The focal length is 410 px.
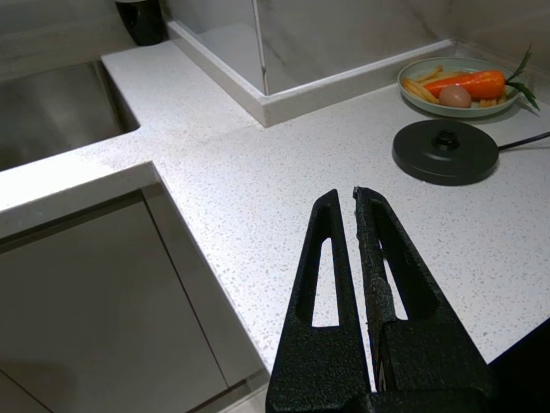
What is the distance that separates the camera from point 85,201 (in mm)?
612

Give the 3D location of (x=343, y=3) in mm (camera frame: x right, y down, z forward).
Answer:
(106, -309, 614)

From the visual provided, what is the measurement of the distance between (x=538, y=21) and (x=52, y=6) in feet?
3.255

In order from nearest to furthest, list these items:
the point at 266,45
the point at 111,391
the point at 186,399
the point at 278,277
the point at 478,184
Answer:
1. the point at 278,277
2. the point at 478,184
3. the point at 266,45
4. the point at 111,391
5. the point at 186,399

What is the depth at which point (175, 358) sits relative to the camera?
3.063 ft

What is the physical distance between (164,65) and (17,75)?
1.037ft

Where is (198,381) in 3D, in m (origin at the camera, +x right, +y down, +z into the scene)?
(-0.187, 0.433, 1.023)

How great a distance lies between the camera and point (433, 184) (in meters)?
0.503

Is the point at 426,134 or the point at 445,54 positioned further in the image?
the point at 445,54

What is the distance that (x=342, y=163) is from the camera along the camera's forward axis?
559 millimetres

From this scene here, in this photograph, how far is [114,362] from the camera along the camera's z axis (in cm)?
84.6

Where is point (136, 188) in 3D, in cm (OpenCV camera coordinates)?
(-20.5, -2.7, 63.5)

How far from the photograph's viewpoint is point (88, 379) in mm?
840

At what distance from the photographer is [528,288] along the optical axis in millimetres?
370

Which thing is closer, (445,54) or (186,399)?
(445,54)

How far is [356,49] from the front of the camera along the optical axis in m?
0.670

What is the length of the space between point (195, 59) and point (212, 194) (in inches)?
17.39

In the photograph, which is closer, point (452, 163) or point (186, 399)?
point (452, 163)

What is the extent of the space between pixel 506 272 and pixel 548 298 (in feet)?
0.144

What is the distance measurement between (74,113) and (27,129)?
0.339 feet

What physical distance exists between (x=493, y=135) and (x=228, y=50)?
0.458m

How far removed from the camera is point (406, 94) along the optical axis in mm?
647

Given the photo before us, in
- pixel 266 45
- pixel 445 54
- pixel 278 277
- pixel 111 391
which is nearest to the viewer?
pixel 278 277
